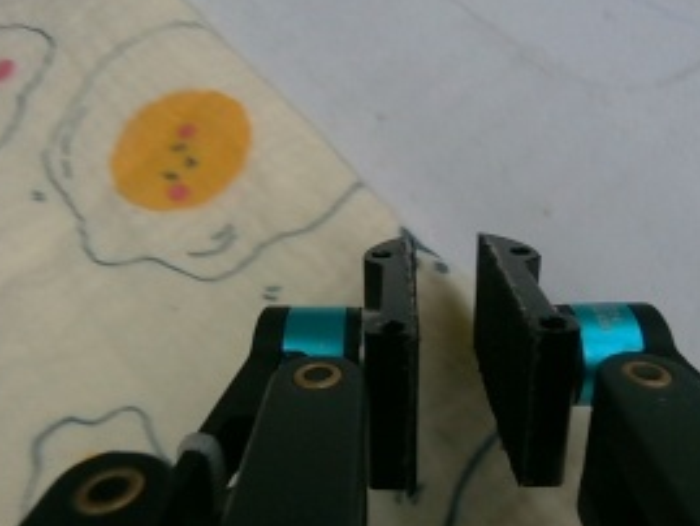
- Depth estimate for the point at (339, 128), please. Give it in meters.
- 0.148 meters
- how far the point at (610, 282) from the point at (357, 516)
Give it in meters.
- 0.088 meters
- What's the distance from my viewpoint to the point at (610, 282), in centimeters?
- 11.6 centimeters
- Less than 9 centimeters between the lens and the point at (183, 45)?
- no
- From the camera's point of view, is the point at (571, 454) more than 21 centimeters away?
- no
